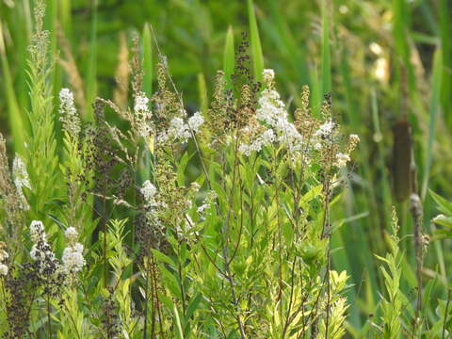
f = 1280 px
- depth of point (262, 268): 1.9 m.
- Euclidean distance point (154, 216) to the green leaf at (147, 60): 0.5 m.
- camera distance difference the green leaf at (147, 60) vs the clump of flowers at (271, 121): 0.4 m.
